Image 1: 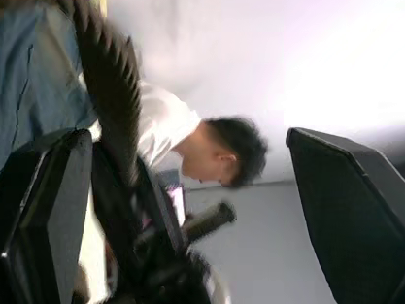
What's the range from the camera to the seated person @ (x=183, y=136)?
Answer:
963 millimeters
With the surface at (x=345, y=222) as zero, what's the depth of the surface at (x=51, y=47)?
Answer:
372 millimeters
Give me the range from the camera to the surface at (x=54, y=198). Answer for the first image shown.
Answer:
62 millimeters
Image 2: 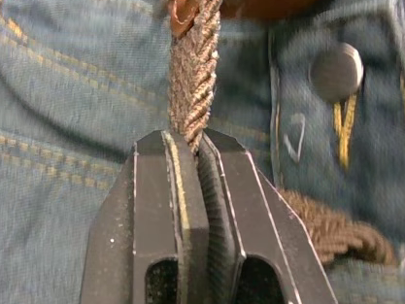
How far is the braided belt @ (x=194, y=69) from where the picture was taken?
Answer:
87 millimeters
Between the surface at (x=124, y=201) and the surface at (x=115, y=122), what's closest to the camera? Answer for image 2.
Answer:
the surface at (x=124, y=201)
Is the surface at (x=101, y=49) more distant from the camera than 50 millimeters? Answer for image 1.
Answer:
yes
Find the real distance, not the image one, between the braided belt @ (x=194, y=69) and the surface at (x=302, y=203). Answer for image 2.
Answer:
60 millimeters
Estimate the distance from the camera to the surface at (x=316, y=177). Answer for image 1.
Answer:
90 millimeters
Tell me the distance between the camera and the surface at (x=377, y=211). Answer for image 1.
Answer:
68 millimeters
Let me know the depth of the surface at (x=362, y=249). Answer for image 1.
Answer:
72 millimeters
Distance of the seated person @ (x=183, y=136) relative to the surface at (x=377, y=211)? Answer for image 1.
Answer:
900 millimeters
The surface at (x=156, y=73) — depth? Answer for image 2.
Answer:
149 millimeters
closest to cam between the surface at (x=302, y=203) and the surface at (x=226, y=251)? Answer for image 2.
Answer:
the surface at (x=226, y=251)
